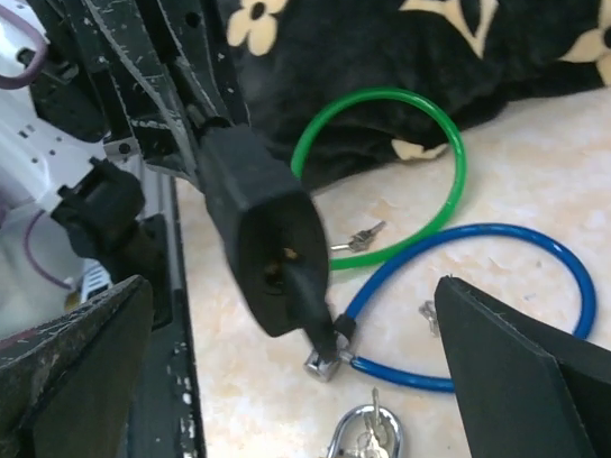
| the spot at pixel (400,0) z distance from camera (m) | 0.535 |
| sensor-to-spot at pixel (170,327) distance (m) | 0.526 |
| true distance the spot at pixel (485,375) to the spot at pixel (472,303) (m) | 0.017 |
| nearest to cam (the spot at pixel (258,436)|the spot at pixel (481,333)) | spot at pixel (481,333) |
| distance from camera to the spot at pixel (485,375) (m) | 0.109 |
